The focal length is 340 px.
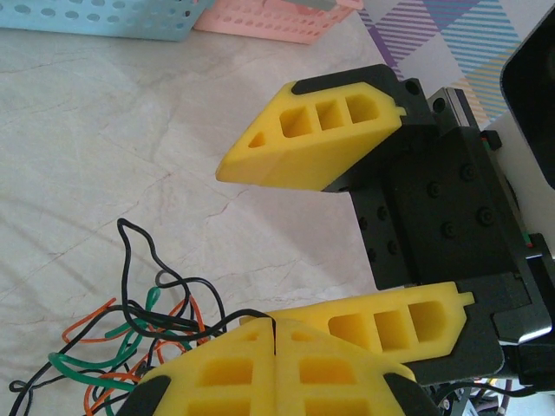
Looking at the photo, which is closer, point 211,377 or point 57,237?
point 211,377

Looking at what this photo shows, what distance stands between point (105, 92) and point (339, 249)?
260 mm

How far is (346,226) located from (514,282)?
28.0 centimetres

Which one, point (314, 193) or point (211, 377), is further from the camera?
point (314, 193)

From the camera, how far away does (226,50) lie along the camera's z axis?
35.8cm

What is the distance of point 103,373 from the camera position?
0.651 ft

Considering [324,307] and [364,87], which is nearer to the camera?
[324,307]

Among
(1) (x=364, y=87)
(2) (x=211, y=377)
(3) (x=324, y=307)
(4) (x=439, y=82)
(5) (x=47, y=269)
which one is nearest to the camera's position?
(2) (x=211, y=377)

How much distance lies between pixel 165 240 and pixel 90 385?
0.333ft

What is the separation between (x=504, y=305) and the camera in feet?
0.316

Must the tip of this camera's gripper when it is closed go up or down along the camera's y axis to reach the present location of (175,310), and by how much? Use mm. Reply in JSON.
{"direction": "down", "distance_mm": 36}

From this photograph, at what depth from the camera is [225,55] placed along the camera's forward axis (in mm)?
355

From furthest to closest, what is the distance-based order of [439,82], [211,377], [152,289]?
[439,82] → [152,289] → [211,377]

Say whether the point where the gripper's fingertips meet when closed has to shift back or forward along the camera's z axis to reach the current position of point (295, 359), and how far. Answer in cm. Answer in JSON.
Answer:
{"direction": "back", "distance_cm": 2.3}

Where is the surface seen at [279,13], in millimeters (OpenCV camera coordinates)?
(8, -207, 357)

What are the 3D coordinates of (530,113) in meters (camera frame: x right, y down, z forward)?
(0.070, -0.026, 0.091)

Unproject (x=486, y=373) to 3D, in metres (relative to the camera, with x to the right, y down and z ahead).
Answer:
(0.058, 0.045, 0.091)

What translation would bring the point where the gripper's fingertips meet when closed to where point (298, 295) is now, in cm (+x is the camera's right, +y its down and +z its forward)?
(2.3, 4.2, 21.5)

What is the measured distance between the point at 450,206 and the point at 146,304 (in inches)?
7.56

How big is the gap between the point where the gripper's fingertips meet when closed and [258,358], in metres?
0.024

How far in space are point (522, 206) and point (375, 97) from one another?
6.3cm

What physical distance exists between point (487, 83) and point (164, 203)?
1.899 feet

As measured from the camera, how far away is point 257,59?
38.4 centimetres

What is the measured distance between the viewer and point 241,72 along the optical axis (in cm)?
36.1

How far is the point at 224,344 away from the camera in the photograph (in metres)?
0.076

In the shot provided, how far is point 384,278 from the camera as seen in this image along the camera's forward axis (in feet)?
0.505

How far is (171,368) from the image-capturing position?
67 millimetres
